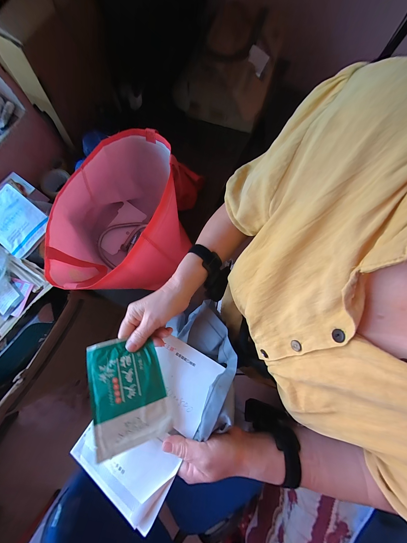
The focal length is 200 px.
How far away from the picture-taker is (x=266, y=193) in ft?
0.798

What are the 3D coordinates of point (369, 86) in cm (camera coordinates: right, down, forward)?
(12.6, -14.0, 15.6)

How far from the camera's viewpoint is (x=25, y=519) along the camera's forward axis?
1141 millimetres

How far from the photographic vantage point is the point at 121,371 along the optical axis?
0.932 ft

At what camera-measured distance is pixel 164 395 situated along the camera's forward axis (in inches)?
11.32

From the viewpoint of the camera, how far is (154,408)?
27.9cm

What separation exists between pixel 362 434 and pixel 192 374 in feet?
0.682

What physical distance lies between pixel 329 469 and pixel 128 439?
272mm

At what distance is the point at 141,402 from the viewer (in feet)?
0.901

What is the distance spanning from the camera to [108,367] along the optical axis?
11.11 inches

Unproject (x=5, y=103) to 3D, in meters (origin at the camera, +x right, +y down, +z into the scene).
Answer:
(-0.579, -0.490, 0.560)

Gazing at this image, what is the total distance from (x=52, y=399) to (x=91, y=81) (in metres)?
1.363

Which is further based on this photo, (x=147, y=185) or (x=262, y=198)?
(x=147, y=185)

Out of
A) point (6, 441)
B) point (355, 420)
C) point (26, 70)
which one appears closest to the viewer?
point (355, 420)

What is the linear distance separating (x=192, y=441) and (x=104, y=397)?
132 mm

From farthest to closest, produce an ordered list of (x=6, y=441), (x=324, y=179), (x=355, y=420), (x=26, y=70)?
(x=6, y=441) → (x=26, y=70) → (x=355, y=420) → (x=324, y=179)

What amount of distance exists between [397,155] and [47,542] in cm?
97.1

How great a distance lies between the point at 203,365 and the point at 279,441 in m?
0.148

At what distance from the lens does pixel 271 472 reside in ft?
0.871

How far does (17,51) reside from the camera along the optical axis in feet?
1.332

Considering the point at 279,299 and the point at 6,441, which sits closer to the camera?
the point at 279,299

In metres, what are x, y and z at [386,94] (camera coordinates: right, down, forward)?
(0.129, -0.125, 0.146)

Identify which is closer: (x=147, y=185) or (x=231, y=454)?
(x=231, y=454)
